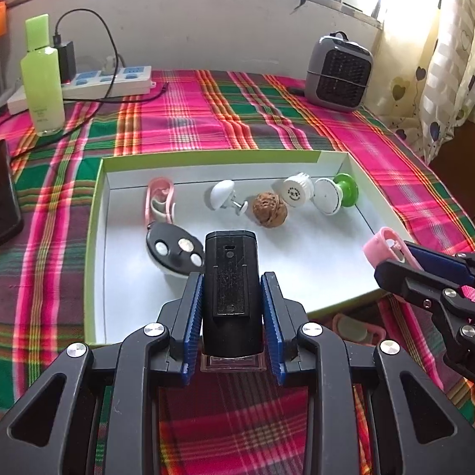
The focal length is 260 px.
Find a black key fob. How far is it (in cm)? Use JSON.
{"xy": [175, 250], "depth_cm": 16.1}
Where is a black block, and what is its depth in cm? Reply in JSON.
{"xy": [230, 298], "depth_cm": 10.4}
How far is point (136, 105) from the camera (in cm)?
32.7
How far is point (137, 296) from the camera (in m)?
0.156
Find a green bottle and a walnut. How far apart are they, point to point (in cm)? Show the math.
Green bottle: at (42, 84), depth: about 21.4 cm
Walnut: at (270, 209), depth: about 19.7 cm
Difference across the image: about 29.0 cm
Depth difference = 21.4 - 19.7 = 1.7 cm
Total distance = sqrt(difference across the image^2 + depth difference^2) = sqrt(29.0^2 + 1.7^2) = 29.0 cm
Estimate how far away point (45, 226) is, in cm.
17.9
